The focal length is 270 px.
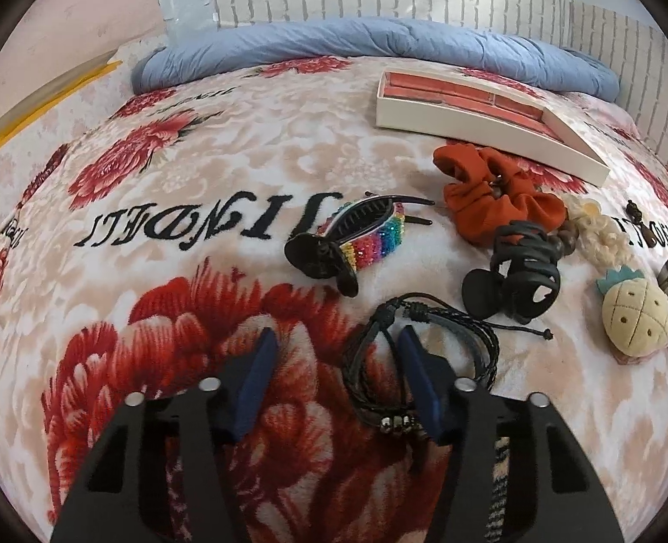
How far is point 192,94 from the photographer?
508mm

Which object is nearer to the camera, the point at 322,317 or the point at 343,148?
the point at 322,317

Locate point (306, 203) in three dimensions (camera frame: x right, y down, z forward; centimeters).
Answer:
(-2.0, -4.9, 18.9)

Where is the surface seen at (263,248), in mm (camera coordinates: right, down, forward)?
(-43, -14, 159)

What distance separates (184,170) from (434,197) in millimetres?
244

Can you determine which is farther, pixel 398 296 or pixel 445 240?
pixel 445 240

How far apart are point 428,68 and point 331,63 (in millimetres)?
259

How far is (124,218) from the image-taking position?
0.198 m

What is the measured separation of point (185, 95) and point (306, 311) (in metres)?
0.741

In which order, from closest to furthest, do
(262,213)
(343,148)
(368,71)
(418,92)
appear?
(262,213) → (343,148) → (418,92) → (368,71)

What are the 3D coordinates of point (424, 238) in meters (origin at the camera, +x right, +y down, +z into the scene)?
(0.057, -0.020, 0.161)

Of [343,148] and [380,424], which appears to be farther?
[343,148]

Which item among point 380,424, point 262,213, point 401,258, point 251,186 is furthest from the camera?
point 251,186

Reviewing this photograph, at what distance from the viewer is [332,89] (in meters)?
0.370

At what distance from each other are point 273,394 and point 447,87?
0.525m

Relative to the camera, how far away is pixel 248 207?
18.6cm

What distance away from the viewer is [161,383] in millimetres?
104

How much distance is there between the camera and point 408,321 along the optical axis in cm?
12.7

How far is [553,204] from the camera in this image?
0.131m

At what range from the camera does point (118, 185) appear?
0.798 ft

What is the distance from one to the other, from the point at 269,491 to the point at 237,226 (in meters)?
0.154

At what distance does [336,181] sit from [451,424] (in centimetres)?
18.5

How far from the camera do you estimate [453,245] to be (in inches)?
6.20
